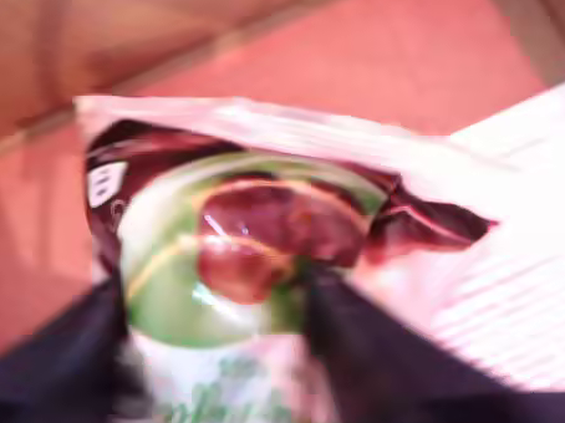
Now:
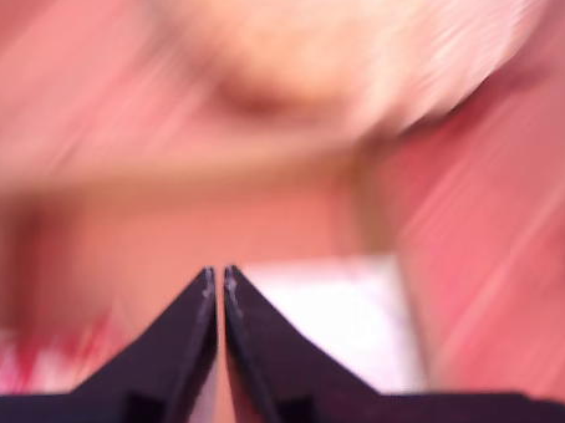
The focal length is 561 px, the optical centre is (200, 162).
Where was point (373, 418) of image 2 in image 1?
on the gripper
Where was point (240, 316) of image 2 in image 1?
on the gripper
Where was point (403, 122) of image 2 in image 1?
out of view
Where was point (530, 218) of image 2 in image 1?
out of view
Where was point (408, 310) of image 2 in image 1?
out of view
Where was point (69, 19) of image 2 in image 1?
out of view
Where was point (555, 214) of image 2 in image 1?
out of view
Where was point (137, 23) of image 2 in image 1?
out of view
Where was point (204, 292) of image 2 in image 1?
on the gripper
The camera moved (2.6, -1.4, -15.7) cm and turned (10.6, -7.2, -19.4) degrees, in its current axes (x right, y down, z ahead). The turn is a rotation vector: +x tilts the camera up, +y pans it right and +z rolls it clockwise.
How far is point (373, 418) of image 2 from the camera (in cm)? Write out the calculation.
Match in image 1: it moves with the camera, so can't triangulate
Estimated depth ≈ 5.4 cm
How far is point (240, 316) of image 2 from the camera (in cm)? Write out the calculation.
Match in image 1: it moves with the camera, so can't triangulate
Estimated depth ≈ 10.4 cm
